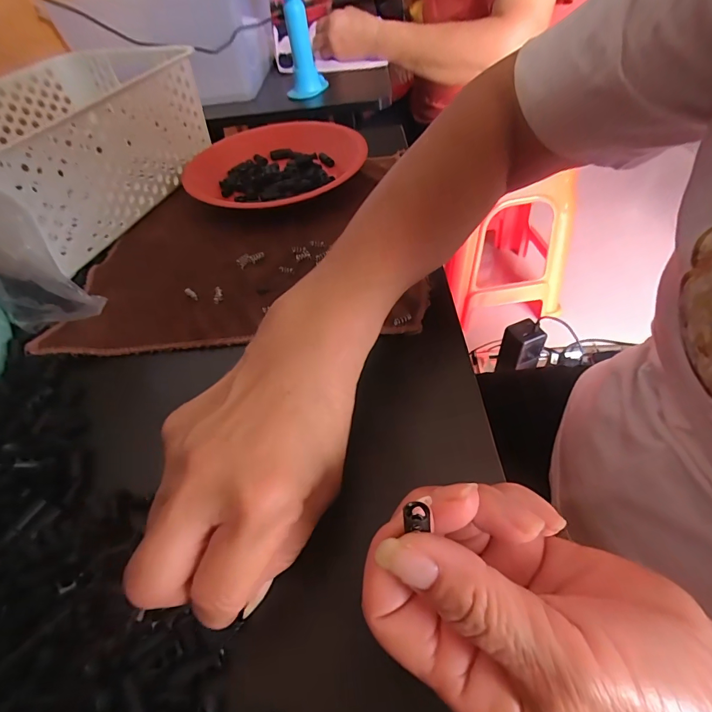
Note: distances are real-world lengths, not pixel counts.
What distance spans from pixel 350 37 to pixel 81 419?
843 millimetres

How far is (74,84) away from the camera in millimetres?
508

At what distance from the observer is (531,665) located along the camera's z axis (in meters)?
0.116

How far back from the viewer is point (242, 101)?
689 mm

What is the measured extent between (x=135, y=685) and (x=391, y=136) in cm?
60.9

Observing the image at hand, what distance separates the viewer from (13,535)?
8.52 inches

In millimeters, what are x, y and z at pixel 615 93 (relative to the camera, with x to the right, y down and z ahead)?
(141, -142, 221)

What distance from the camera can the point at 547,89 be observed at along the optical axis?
234 millimetres

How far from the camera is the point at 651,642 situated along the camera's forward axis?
0.395 ft

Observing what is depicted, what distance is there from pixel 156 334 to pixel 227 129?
0.472m

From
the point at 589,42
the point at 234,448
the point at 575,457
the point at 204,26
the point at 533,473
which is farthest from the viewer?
the point at 204,26

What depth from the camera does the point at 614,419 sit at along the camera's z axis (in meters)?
0.312

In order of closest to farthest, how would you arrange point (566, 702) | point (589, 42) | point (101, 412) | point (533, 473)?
point (566, 702) < point (589, 42) < point (101, 412) < point (533, 473)

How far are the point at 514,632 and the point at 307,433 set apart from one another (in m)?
0.096

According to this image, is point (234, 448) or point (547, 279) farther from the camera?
point (547, 279)

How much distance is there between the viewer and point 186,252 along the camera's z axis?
1.262ft

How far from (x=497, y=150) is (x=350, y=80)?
0.633 meters

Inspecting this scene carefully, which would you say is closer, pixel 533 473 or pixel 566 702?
pixel 566 702

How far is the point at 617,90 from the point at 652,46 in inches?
0.84

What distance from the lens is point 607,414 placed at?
1.055 ft

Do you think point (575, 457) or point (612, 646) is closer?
point (612, 646)

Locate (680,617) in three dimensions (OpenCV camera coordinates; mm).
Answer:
(108, 87, 135)

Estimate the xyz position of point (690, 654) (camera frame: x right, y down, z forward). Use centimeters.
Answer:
(10.0, 8.9, 12.1)
